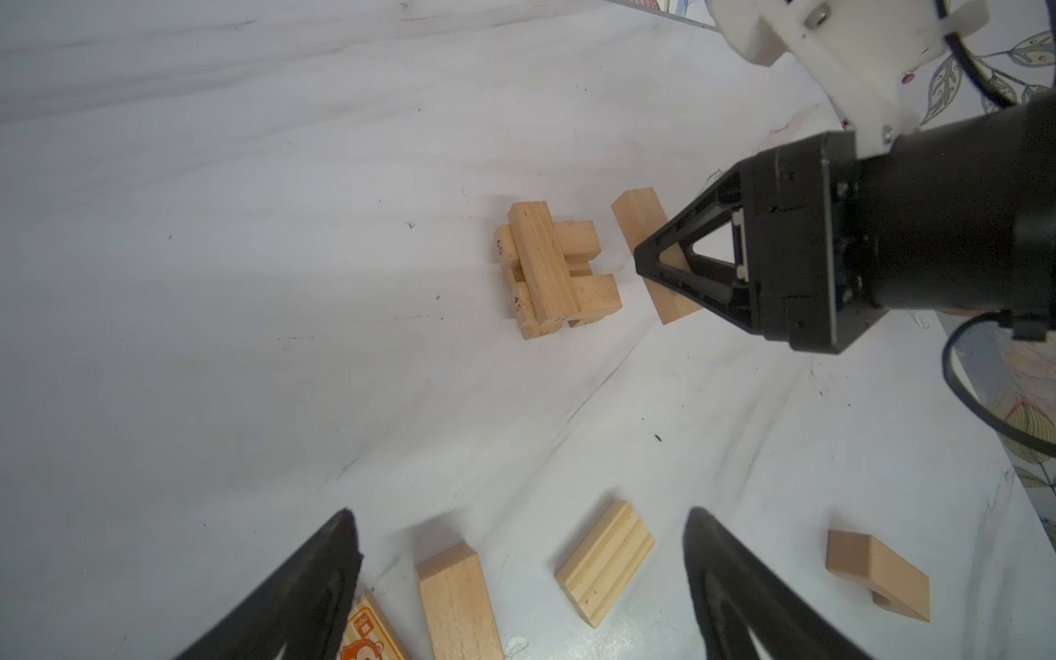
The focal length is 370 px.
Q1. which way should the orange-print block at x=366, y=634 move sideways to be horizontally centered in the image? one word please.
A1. right

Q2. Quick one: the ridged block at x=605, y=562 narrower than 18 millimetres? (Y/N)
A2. N

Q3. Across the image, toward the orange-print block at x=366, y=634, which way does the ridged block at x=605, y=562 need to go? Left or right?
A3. left

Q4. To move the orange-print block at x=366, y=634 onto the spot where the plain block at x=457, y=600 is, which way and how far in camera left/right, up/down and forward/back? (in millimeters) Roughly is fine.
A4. right 41 millimetres / up 12 millimetres / forward 4 millimetres

